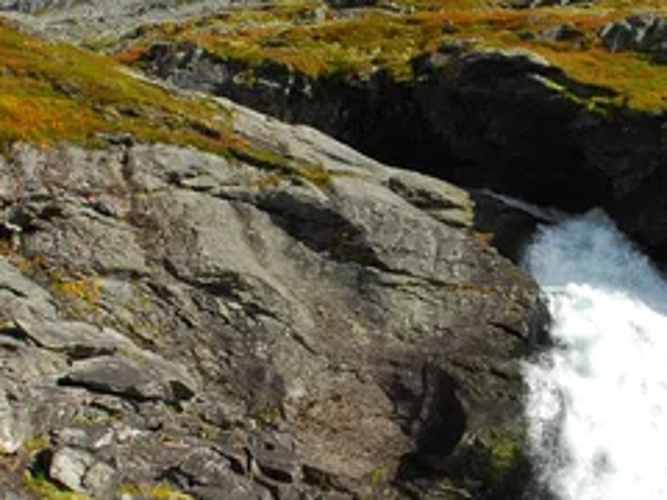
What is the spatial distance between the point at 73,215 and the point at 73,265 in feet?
7.95

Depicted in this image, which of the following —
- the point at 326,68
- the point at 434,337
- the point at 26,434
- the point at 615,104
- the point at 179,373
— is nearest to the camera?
the point at 26,434

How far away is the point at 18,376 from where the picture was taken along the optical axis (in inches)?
1073

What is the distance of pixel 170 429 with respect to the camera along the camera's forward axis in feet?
94.7

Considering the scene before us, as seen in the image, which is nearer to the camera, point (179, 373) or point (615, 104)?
point (179, 373)

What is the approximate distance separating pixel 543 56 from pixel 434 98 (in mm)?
6699

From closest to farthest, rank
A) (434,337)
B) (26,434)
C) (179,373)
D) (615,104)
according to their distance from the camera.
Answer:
(26,434) < (179,373) < (434,337) < (615,104)

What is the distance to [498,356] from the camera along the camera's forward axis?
38.2 meters

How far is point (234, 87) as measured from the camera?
65.4m

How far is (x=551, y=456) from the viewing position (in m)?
34.9

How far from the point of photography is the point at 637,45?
62327mm

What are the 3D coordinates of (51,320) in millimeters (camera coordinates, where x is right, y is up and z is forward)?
(-7910, -2081, 31368)

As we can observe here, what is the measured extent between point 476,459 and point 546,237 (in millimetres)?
16164

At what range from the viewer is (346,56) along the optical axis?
217ft

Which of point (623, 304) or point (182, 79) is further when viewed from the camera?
point (182, 79)

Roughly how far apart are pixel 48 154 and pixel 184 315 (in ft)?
28.5

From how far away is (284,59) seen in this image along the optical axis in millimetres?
65584

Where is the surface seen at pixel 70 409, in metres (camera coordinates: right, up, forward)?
(-6.45, -4.05, 27.24)

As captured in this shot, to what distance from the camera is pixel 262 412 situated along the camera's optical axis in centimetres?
3489

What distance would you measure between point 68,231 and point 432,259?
13461 mm

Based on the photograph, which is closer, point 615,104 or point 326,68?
point 615,104

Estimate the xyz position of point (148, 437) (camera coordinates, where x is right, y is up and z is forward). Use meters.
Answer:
(-4.70, -4.91, 27.80)

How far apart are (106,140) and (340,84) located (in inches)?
925
